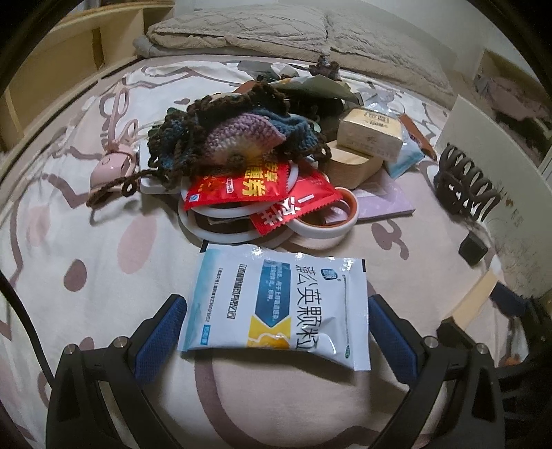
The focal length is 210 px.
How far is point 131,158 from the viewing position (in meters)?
0.150

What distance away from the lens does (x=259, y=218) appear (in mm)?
116

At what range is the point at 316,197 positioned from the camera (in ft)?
0.422

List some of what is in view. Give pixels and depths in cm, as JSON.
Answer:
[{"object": "crocheted pouch", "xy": [237, 134], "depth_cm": 11.0}]

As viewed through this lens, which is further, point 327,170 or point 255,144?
point 327,170

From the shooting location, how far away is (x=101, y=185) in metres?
0.124

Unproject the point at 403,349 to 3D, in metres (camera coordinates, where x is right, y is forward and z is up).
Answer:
(0.052, 0.065, -0.045)

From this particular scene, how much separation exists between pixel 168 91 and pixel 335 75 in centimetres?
26.6

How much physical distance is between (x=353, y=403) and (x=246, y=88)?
0.306 meters

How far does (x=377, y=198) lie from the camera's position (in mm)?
158

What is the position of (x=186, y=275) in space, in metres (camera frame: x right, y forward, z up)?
(-0.049, 0.110, -0.022)

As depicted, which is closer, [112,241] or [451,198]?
[112,241]

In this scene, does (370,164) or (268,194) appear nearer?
(268,194)

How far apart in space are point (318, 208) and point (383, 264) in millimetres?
58

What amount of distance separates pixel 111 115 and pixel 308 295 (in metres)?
0.219

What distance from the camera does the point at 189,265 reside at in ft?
0.375

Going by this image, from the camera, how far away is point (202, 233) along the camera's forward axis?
0.122 m

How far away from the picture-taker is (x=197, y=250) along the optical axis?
12.1 centimetres
